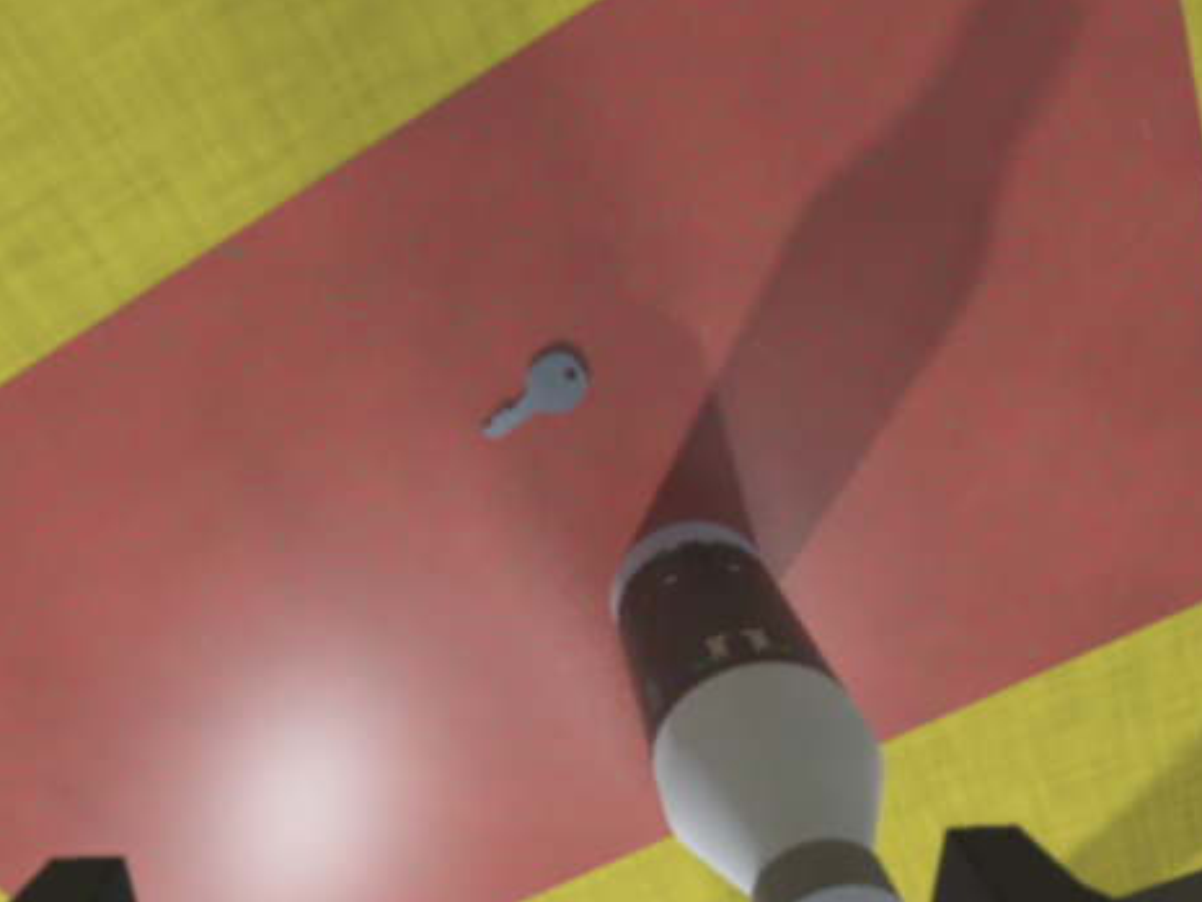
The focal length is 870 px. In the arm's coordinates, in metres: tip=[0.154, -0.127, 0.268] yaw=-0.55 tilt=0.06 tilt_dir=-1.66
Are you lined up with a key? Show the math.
Key: at (544, 391)
Spot straight below the gripper: (506, 426)
Gap right in the picture ≈ 0.012 m
Gap up in the picture ≈ 0.011 m
Picture right, in the arm's axes = (cos(yaw), sin(yaw)) = (cos(-0.55), sin(-0.55)) = (0.853, -0.523)
Picture up, in the arm's axes = (-sin(yaw), cos(yaw)) = (0.523, 0.853)
Move = gap right × picture right + gap up × picture up = 0.012 × (0.853, -0.523) + 0.011 × (0.523, 0.853) = (0.016, 0.003) m
New position = tip + move = (0.154, -0.127) + (0.016, 0.003) = (0.170, -0.124) m
Length of the move = √(0.016² + 0.003²) = 0.016 m
Lined up (within 0.02 m)? 0.016 < 0.02, so yes
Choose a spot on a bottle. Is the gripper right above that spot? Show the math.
Bottle: at (758, 750)
Spot straight below the gripper: (506, 426)
Gap right in the picture ≈ 0.054 m
Gap up in the picture ≈ -0.046 m
Picture right, in the arm's axes = (cos(yaw), sin(yaw)) = (cos(-0.55), sin(-0.55)) = (0.853, -0.523)
Picture up, in the arm's axes = (-sin(yaw), cos(yaw)) = (0.523, 0.853)
Move = gap right × picture right + gap up × picture up = 0.054 × (0.853, -0.523) + (-0.046) × (0.523, 0.853) = (0.022, -0.067) m
New position = tip + move = (0.154, -0.127) + (0.022, -0.067) = (0.176, -0.194) m
Length of the move = √(0.022² + (-0.067)²) = 0.071 m
Lined up (within 0.02 m)? 0.071 ≥ 0.02, so no
